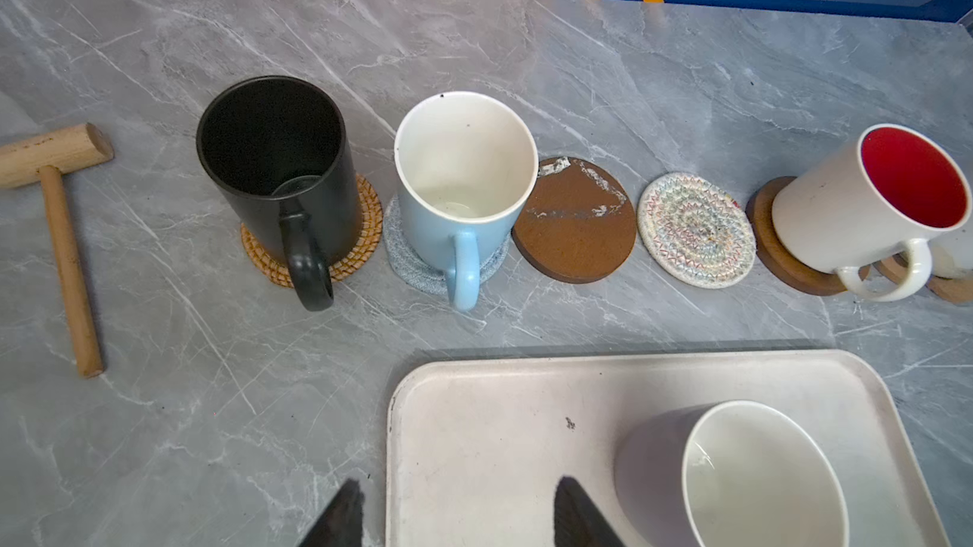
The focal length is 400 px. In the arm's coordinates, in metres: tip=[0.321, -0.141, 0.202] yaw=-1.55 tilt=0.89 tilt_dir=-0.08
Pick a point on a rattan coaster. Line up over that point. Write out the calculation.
Rattan coaster: at (362, 252)
Spot straight below the gripper: (421, 479)
Error right in the image ≈ -0.051 m
Error up in the image ≈ 0.151 m
Image right, in the arm's axes = (cos(yaw), sin(yaw)) = (cos(-1.55), sin(-1.55)) = (0.021, -1.000)
Image up, in the arm's axes = (-sin(yaw), cos(yaw)) = (1.000, 0.021)
Move = error right × image right + error up × image up = -0.051 × (0.021, -1.000) + 0.151 × (1.000, 0.021) = (0.150, 0.054) m
New position = tip + move = (0.321, -0.141) + (0.150, 0.054) = (0.471, -0.087) m
Distance to move = √(0.150² + 0.054²) = 0.159 m
Already lined up (within 0.02 m)? 0.159 ≥ 0.02, so no
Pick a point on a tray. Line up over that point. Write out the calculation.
Tray: at (493, 425)
Spot straight below the gripper: (421, 479)
Error right in the image ≈ 0.049 m
Error up in the image ≈ 0.032 m
Image right, in the arm's axes = (cos(yaw), sin(yaw)) = (cos(-1.55), sin(-1.55)) = (0.021, -1.000)
Image up, in the arm's axes = (-sin(yaw), cos(yaw)) = (1.000, 0.021)
Move = error right × image right + error up × image up = 0.049 × (0.021, -1.000) + 0.032 × (1.000, 0.021) = (0.033, -0.048) m
New position = tip + move = (0.321, -0.141) + (0.033, -0.048) = (0.354, -0.189) m
Distance to move = √(0.033² + (-0.048)²) = 0.058 m
Already lined up (within 0.02 m)? 0.058 ≥ 0.02, so no
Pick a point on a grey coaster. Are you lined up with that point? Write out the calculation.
Grey coaster: at (421, 276)
Spot straight below the gripper: (421, 479)
Error right in the image ≈ -0.004 m
Error up in the image ≈ 0.133 m
Image right, in the arm's axes = (cos(yaw), sin(yaw)) = (cos(-1.55), sin(-1.55)) = (0.021, -1.000)
Image up, in the arm's axes = (-sin(yaw), cos(yaw)) = (1.000, 0.021)
Move = error right × image right + error up × image up = -0.004 × (0.021, -1.000) + 0.133 × (1.000, 0.021) = (0.133, 0.007) m
New position = tip + move = (0.321, -0.141) + (0.133, 0.007) = (0.454, -0.134) m
Distance to move = √(0.133² + 0.007²) = 0.133 m
Lined up (within 0.02 m)? 0.133 ≥ 0.02, so no
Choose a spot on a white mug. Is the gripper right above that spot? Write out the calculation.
White mug: at (843, 194)
Spot straight below the gripper: (421, 479)
Error right in the image ≈ 0.300 m
Error up in the image ≈ 0.174 m
Image right, in the arm's axes = (cos(yaw), sin(yaw)) = (cos(-1.55), sin(-1.55)) = (0.021, -1.000)
Image up, in the arm's axes = (-sin(yaw), cos(yaw)) = (1.000, 0.021)
Move = error right × image right + error up × image up = 0.300 × (0.021, -1.000) + 0.174 × (1.000, 0.021) = (0.180, -0.296) m
New position = tip + move = (0.321, -0.141) + (0.180, -0.296) = (0.501, -0.437) m
Distance to move = √(0.180² + (-0.296)²) = 0.346 m
Lined up (within 0.02 m)? 0.346 ≥ 0.02, so no
